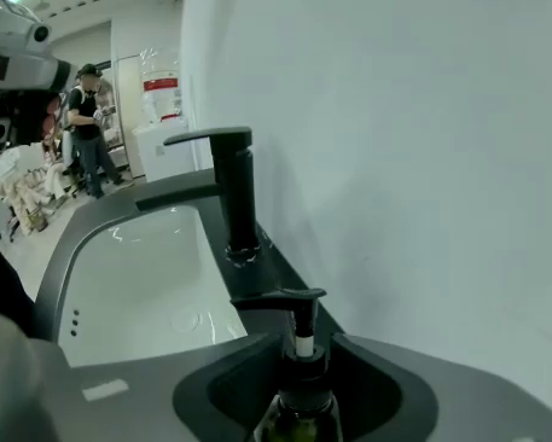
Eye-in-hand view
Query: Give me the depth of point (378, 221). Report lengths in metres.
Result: 0.130
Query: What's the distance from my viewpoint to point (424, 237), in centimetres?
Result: 9.7
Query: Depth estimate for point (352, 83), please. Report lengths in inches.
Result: 4.7
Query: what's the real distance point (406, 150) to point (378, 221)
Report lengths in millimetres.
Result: 58
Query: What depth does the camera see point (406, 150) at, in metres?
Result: 0.096
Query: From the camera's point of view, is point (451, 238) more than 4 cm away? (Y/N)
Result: Y
